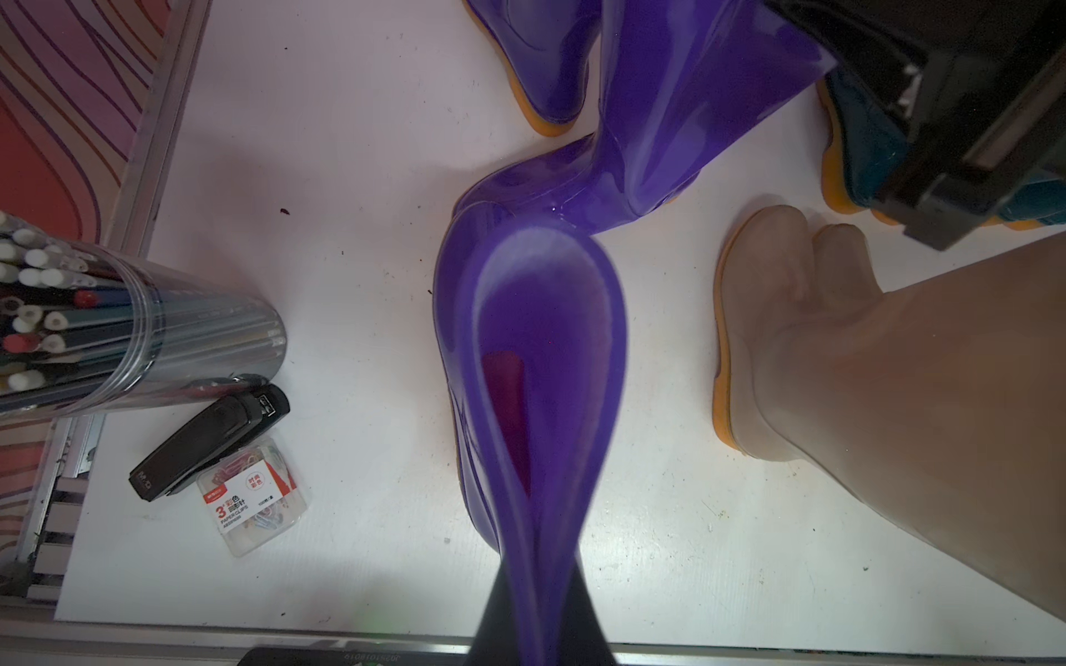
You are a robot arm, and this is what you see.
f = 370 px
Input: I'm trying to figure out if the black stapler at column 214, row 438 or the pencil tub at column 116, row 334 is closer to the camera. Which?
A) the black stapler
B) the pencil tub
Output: B
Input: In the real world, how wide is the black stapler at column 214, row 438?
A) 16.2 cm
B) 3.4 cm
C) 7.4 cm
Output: B
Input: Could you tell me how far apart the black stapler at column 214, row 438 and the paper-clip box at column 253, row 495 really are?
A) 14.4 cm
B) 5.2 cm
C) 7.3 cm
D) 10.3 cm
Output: B
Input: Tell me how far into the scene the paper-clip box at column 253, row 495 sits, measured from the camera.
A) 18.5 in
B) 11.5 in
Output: B
